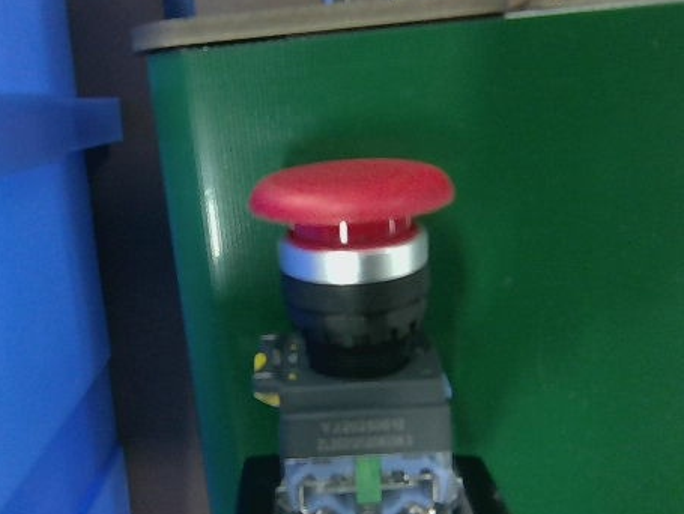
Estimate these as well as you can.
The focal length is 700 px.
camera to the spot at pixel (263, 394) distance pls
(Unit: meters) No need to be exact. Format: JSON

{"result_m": 0.14}

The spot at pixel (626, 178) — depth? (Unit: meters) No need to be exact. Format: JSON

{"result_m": 0.16}

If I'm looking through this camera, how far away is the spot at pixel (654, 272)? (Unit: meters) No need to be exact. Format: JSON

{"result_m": 0.16}

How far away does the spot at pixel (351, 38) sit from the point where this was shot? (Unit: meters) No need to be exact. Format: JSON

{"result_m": 0.15}

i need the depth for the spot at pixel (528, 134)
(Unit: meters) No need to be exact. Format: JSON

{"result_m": 0.15}

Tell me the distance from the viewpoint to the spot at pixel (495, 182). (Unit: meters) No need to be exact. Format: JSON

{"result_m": 0.16}

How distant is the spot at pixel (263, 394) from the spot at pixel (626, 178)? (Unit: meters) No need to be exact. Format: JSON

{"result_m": 0.09}

